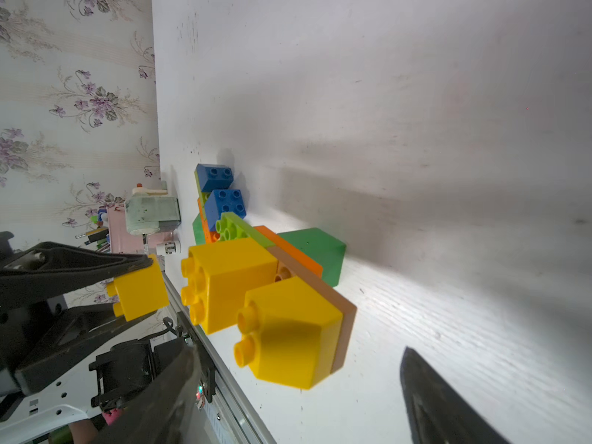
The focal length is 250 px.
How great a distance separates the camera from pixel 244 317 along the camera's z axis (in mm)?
100

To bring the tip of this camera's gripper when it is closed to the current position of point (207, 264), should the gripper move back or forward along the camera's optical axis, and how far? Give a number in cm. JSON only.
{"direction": "forward", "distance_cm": 2.5}

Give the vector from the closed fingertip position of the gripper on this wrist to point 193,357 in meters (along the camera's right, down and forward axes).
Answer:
(-0.037, -0.004, -0.005)

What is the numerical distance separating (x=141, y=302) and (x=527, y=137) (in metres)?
0.236

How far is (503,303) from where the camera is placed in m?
0.109

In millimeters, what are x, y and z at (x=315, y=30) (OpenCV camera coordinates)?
(13, -125, 174)

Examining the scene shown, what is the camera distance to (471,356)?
0.120 metres

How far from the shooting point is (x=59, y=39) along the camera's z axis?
1.739 ft

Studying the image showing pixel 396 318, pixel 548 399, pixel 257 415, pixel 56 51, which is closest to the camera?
pixel 548 399

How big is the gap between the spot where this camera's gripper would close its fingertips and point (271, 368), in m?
0.013

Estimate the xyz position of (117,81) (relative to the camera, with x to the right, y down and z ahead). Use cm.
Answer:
(-43.4, -31.9, 59.9)

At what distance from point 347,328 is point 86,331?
0.203 m

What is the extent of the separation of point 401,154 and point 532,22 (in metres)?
0.063

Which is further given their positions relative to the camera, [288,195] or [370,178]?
[288,195]

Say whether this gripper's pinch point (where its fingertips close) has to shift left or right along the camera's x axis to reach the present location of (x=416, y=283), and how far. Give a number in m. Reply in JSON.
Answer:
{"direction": "right", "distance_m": 0.066}

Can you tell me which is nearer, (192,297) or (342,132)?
(192,297)

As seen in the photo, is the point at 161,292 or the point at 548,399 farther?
the point at 161,292

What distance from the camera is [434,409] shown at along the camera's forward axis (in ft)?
0.235

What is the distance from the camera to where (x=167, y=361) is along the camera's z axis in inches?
17.12

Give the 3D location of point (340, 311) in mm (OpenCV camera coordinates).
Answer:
(19, 35, 105)

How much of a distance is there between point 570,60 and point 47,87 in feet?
2.627

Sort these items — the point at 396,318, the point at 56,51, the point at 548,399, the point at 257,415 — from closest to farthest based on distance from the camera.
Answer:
the point at 548,399, the point at 396,318, the point at 257,415, the point at 56,51

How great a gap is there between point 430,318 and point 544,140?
8.8 cm

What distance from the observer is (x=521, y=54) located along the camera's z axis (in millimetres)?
96

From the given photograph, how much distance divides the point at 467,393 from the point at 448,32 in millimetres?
160

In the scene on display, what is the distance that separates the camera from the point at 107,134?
1.979 feet

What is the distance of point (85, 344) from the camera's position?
17.2 centimetres
